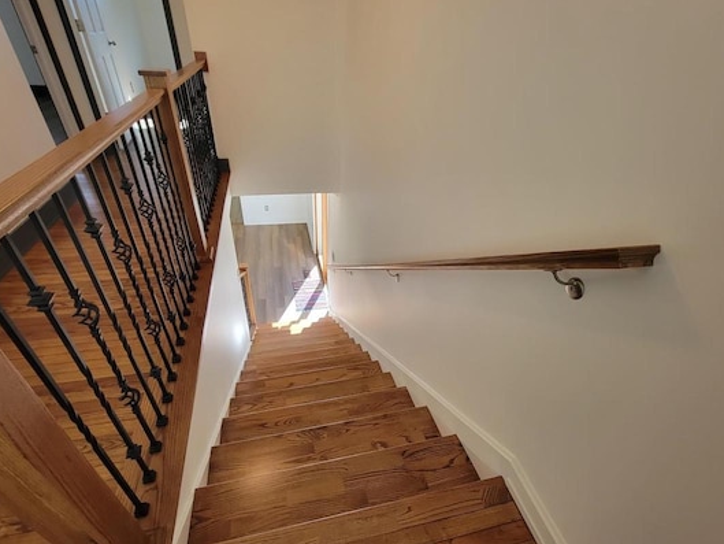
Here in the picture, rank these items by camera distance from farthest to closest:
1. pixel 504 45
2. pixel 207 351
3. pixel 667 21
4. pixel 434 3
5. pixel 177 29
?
1. pixel 177 29
2. pixel 207 351
3. pixel 434 3
4. pixel 504 45
5. pixel 667 21

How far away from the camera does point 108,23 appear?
3.62 metres

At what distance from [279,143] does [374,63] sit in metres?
1.50

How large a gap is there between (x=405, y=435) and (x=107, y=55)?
407 centimetres

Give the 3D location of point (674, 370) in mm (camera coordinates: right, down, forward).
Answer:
(581, 185, 666)

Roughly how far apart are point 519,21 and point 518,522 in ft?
4.77

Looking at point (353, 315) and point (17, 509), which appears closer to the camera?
point (17, 509)

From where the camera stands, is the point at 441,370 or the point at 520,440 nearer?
the point at 520,440

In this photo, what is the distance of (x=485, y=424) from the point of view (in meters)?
1.35

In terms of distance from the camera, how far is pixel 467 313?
1.45 m

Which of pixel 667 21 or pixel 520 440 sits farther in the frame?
pixel 520 440

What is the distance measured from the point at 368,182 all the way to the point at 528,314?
80.5 inches

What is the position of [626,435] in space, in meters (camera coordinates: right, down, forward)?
(0.59, 0.36, 0.79)

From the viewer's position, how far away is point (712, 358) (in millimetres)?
601

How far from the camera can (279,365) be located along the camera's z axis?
2.96 m

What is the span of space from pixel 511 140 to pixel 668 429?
81 cm

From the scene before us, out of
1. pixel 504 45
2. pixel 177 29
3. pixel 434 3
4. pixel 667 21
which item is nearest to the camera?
pixel 667 21

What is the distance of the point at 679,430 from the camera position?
668 millimetres

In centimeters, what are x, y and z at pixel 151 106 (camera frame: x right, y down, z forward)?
(-76, -60, 140)

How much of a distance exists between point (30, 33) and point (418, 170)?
3039 mm

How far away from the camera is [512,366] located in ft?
3.87

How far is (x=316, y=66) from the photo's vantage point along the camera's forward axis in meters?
3.33

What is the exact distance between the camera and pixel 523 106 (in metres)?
1.02
